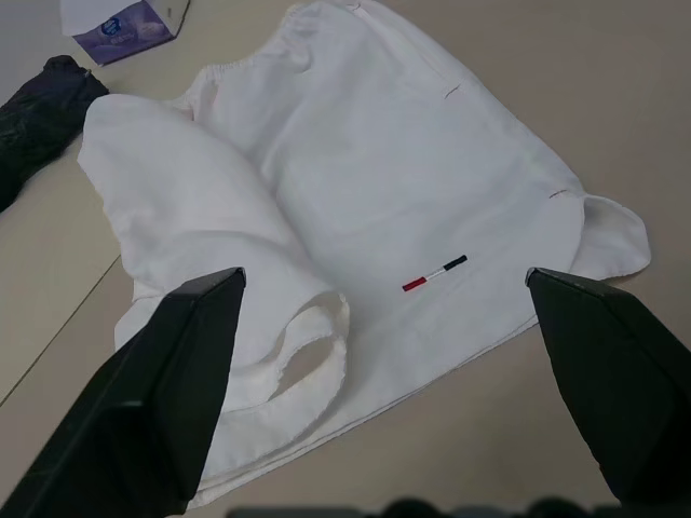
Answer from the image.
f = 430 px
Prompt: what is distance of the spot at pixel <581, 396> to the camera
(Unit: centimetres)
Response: 8.2 centimetres

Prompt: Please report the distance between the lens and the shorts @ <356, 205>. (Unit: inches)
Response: 10.1 inches

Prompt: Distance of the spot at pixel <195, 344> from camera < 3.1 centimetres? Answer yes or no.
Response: No

